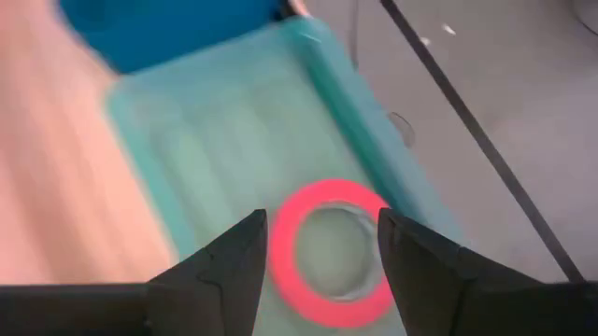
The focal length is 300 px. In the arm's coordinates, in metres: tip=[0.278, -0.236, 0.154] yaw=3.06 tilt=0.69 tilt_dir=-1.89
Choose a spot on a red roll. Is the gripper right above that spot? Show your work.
Red roll: at (334, 314)
Going straight down, the gripper lands at: (276, 245)
Gap right in the image ≈ 0.046 m
Gap up in the image ≈ -0.051 m
Image right, in the arm's axes = (cos(yaw), sin(yaw)) = (cos(3.06), sin(3.06)) = (-0.997, 0.082)
Image up, in the arm's axes = (-sin(yaw), cos(yaw)) = (-0.082, -0.997)
Move = gap right · image right + gap up · image up = 0.046 · (-0.997, 0.082) + (-0.051) · (-0.082, -0.997) = (-0.042, 0.055) m
Goal = tip + move = (0.278, -0.236) + (-0.042, 0.055) = (0.236, -0.181) m
Length of the move = √((-0.042)² + 0.055²) = 0.069 m
Lined up (within 0.02 m)? 0.069 ≥ 0.02, so no
